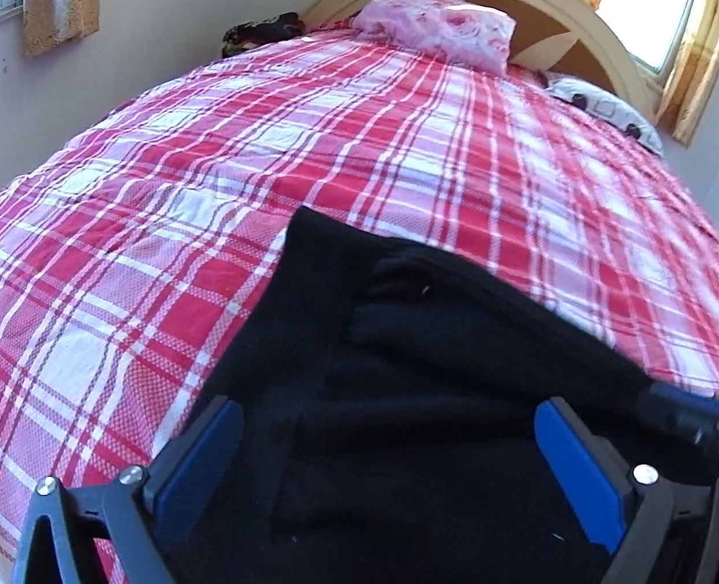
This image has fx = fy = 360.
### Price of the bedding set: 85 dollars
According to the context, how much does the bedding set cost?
85 dollars

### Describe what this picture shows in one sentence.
A gripper with blue pads is over a piece of black fabric lying on a bed with a red, pink and white plaid cover.

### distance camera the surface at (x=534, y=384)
approximately 0.171 m

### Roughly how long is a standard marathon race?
A standard marathon is about 42.2 kilometres long.

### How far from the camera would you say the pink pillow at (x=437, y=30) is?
approximately 0.909 m

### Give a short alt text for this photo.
Black cloth on a plaid bed

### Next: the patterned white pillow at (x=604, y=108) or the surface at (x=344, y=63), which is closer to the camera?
the surface at (x=344, y=63)

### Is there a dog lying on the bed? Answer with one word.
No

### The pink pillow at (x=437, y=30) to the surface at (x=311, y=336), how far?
approximately 1.167 m

